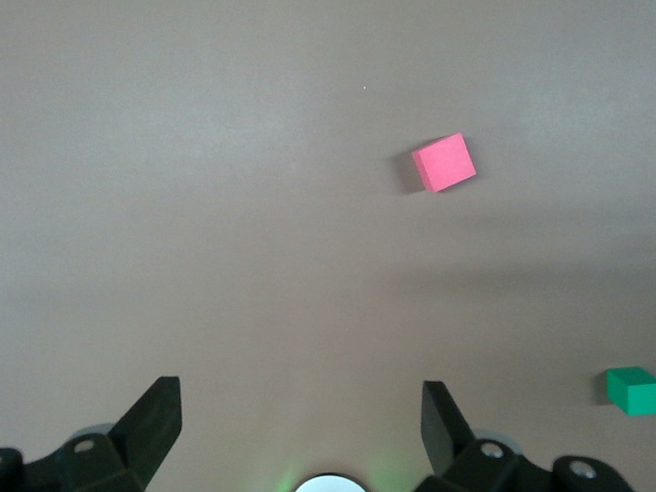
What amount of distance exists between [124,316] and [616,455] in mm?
844

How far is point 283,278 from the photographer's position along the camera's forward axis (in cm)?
64.4

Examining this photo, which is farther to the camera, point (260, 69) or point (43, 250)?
point (43, 250)

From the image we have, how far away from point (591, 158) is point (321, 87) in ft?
1.31

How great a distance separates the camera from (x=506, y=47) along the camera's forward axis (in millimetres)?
562

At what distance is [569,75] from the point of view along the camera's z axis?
56.4cm

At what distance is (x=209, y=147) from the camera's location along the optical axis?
2.004ft

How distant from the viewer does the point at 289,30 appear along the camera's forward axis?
573mm

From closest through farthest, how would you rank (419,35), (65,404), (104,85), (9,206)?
(419,35), (104,85), (9,206), (65,404)

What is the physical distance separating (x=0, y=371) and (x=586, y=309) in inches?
38.41

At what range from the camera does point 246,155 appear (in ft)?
2.00

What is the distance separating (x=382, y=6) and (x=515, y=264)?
1.368ft

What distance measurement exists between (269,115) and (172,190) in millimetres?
188

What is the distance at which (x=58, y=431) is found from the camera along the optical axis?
0.72 metres

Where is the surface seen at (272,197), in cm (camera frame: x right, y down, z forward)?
(-8.3, -7.3, 62.0)

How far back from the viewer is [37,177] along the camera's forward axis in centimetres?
63.3

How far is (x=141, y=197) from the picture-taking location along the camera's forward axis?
63.1 cm

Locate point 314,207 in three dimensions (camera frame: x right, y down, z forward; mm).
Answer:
(-21, -58, 619)

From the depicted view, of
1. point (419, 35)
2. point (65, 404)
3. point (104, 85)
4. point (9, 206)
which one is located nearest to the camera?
point (419, 35)

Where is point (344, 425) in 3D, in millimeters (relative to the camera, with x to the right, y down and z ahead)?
(29, 303, 689)

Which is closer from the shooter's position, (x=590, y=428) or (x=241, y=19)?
(x=241, y=19)

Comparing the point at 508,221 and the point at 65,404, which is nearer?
the point at 508,221

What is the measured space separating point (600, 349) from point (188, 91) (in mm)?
742
